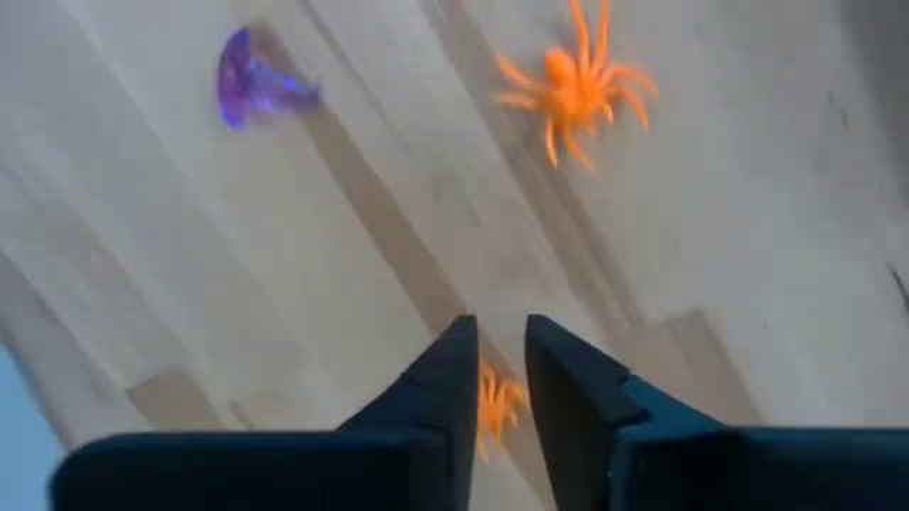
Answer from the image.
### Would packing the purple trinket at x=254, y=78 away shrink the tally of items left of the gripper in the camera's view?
yes

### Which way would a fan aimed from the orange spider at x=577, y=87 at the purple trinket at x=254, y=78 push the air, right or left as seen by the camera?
left

